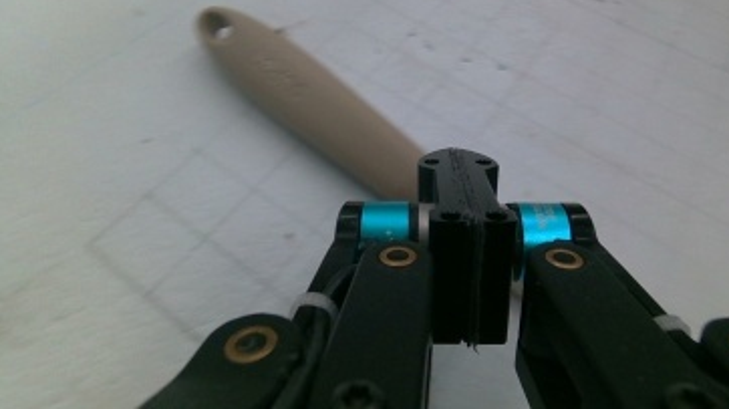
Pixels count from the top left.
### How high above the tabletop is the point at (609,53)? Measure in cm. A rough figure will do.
0 centimeters

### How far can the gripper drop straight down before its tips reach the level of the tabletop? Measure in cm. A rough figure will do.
2 centimeters

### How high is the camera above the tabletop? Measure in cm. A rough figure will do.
12 centimeters

